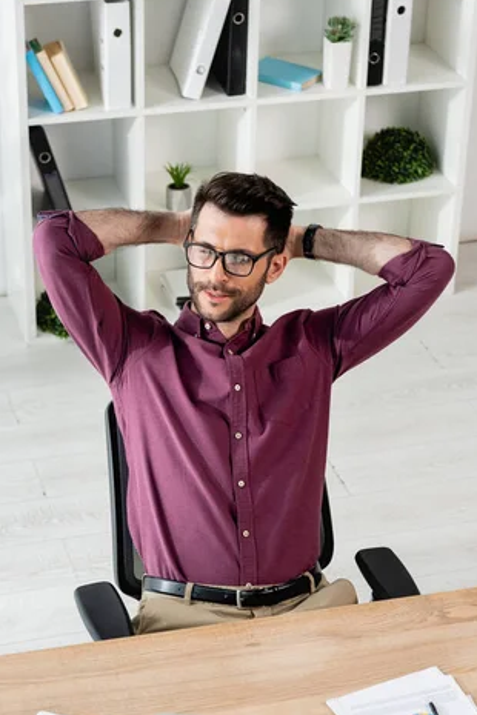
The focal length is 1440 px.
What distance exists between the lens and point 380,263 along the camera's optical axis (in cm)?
283

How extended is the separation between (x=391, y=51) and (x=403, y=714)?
9.68 feet

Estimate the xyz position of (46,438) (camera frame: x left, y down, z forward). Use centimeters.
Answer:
(56, 24, 424)

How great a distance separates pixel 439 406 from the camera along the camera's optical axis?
449 cm

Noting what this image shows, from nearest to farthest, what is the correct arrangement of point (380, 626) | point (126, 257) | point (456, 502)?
1. point (380, 626)
2. point (456, 502)
3. point (126, 257)

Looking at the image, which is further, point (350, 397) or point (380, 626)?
point (350, 397)

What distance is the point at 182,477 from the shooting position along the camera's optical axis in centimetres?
265

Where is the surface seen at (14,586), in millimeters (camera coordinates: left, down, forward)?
(568, 582, 3642)

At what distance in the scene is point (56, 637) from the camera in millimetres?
3481

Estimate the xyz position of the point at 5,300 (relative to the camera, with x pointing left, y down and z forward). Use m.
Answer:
(0.80, -0.20, 4.97)

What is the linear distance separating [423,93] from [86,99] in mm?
1259

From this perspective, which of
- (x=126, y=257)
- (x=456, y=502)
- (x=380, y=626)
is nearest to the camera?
(x=380, y=626)

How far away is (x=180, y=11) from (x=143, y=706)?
304 centimetres

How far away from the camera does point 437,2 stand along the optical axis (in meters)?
4.92

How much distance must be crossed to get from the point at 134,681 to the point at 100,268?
2.99 meters

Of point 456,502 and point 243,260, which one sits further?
point 456,502

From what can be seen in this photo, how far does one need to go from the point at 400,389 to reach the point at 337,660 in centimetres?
237

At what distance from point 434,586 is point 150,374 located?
134 cm

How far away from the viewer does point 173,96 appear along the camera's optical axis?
4584mm

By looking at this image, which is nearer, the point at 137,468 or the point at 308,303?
the point at 137,468

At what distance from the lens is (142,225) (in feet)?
9.10

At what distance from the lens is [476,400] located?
4539 mm

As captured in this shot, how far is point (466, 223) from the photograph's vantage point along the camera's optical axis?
216 inches
